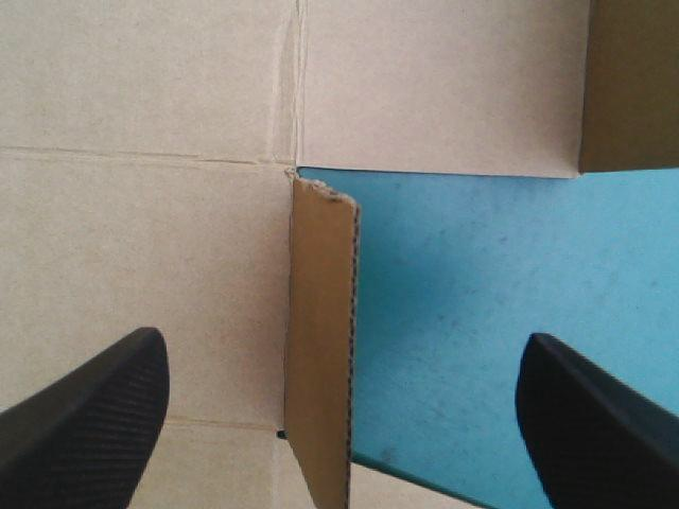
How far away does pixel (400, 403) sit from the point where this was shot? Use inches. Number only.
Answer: 8.0
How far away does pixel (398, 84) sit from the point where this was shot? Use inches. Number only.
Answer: 7.8
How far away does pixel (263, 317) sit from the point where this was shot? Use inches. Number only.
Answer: 8.0
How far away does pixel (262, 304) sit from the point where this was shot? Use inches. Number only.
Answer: 8.0
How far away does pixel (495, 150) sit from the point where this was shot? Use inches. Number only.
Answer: 7.8
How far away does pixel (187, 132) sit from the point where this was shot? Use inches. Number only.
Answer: 7.9
